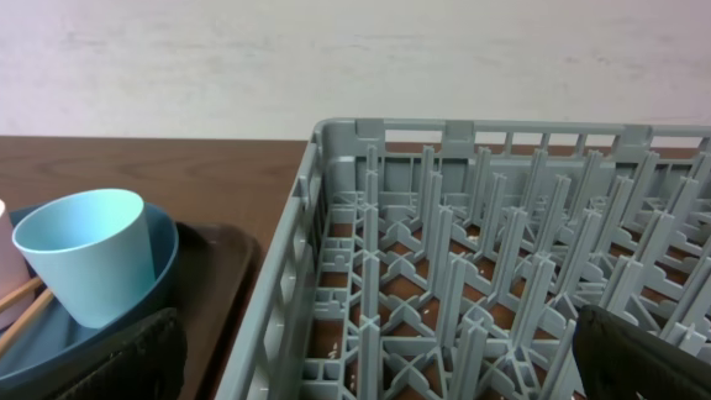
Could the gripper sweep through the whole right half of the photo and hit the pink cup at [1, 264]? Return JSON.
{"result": "no"}
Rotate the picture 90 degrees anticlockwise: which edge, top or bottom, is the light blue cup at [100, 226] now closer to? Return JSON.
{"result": "bottom"}
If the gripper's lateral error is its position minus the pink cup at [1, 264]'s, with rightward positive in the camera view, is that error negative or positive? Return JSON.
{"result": "positive"}
